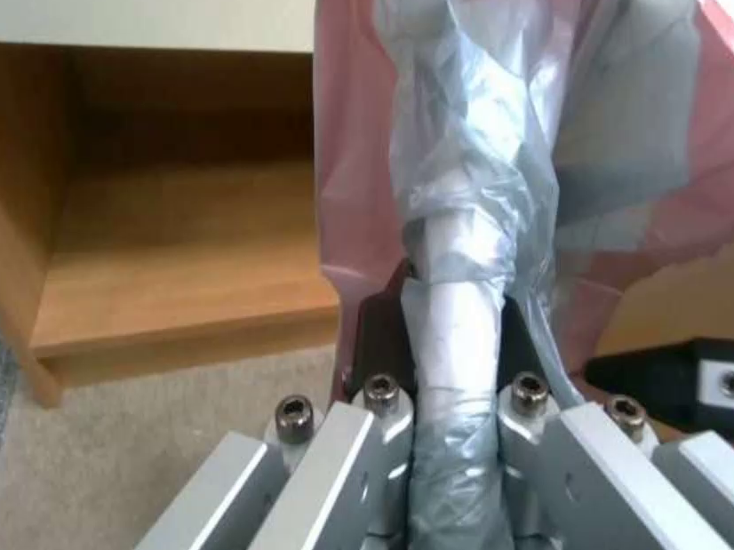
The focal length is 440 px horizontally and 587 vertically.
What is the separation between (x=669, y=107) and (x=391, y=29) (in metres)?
0.078

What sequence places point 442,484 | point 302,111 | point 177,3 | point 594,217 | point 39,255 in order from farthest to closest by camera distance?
point 302,111 > point 39,255 > point 177,3 > point 594,217 > point 442,484

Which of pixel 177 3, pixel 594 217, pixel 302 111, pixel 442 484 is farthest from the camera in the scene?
pixel 302 111

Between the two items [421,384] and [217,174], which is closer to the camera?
[421,384]

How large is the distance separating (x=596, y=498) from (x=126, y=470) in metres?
0.442

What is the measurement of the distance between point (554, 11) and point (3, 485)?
0.500 meters

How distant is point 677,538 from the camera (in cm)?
5.9

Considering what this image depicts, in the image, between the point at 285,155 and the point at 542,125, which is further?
the point at 285,155

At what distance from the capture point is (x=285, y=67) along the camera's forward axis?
0.617 meters

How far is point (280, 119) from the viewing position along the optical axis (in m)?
0.636

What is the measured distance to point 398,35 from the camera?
0.111 m

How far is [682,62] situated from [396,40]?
7.6 centimetres

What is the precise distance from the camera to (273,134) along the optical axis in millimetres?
614

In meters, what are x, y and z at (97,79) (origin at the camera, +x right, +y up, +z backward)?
(-0.340, 0.185, -0.563)

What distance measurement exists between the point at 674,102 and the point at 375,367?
0.097 meters

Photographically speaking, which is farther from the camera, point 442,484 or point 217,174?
point 217,174

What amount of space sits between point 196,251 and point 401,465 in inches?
16.83

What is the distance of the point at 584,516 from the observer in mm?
76

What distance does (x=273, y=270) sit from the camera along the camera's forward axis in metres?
0.477

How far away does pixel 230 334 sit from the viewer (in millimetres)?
446

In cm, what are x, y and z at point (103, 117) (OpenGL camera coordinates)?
(-34.2, 15.3, -58.0)

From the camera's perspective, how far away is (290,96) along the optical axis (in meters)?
0.638

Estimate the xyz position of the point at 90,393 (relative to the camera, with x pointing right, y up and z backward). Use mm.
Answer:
(-276, -89, -445)
